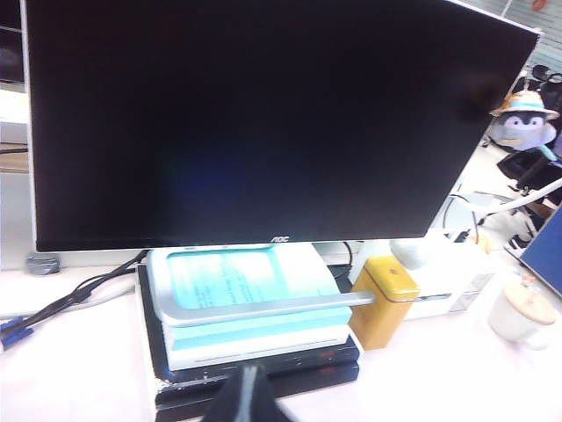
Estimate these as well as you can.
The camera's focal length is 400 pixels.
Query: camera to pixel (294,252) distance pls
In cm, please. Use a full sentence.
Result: The estimated depth of pixel (294,252) from the camera is 65.0 centimeters.
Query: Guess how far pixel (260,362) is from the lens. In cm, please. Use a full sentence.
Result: The estimated depth of pixel (260,362) from the camera is 52.2 centimeters.
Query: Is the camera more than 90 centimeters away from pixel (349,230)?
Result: Nope.
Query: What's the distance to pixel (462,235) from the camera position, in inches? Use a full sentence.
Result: The camera is separated from pixel (462,235) by 32.4 inches.
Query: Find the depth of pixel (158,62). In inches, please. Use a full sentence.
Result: Pixel (158,62) lies at roughly 13.1 inches from the camera.
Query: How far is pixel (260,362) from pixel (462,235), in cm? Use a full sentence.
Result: The distance of pixel (260,362) from pixel (462,235) is about 51.9 centimeters.
